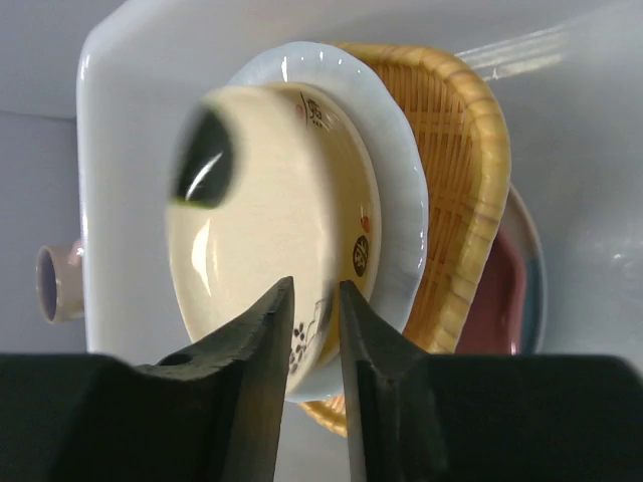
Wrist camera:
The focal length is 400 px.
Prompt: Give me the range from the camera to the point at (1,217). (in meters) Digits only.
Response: 0.639

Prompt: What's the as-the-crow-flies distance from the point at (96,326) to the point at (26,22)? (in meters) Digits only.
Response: 0.312

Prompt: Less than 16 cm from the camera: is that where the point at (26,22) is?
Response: no

